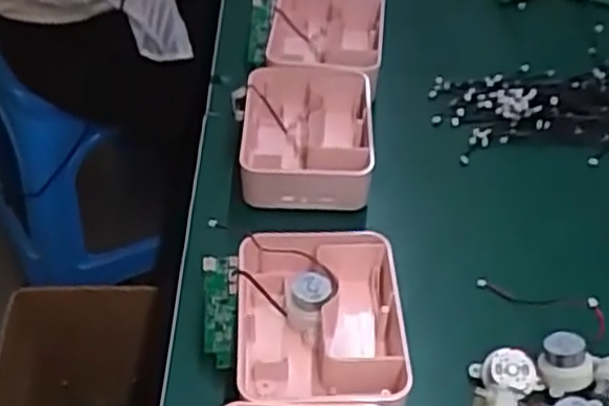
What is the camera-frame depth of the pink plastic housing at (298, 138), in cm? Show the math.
Edge pixels: (306, 65), (306, 210)
Real span across the line of sight ≈ 11.6 cm
Span in pixels = 210 − 65 = 145 px
Focal length ≈ 750 px
Depth = focal length × real span / span in pixels = 750 × 11.6 / 145 = 60.0 cm
